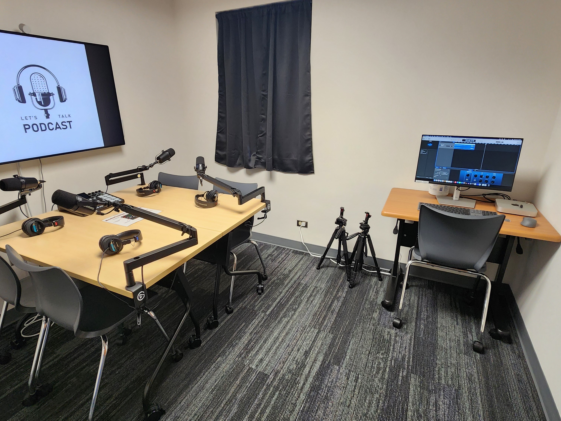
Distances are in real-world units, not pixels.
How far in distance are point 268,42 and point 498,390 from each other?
315cm

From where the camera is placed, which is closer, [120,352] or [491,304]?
[120,352]

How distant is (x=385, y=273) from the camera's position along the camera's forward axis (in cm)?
294

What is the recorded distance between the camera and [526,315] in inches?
82.9

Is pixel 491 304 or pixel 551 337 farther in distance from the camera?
pixel 491 304

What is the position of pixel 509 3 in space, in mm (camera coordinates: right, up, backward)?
(1564, 1419, -2117)

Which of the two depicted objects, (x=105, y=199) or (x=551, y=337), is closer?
(x=551, y=337)

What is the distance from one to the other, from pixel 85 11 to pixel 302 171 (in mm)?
2319

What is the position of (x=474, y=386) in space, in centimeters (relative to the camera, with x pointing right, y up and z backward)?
(112, -102, -179)

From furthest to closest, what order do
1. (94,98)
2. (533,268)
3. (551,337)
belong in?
(94,98) → (533,268) → (551,337)

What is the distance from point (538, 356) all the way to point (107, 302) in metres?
2.53

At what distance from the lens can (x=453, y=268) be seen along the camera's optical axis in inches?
83.3

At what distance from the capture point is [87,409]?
160 centimetres

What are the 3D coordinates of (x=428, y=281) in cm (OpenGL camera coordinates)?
(137, -66, -285)

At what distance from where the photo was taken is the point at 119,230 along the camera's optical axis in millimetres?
1875

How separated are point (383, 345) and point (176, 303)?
161 cm

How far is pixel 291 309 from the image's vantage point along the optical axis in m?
2.42

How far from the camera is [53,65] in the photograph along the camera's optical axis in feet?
7.38

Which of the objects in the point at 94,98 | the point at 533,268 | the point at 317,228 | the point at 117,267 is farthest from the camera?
the point at 317,228

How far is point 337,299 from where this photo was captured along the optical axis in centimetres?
256

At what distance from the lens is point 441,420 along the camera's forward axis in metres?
1.60

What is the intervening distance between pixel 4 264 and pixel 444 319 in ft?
9.40

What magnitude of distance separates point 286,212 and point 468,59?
2.06m
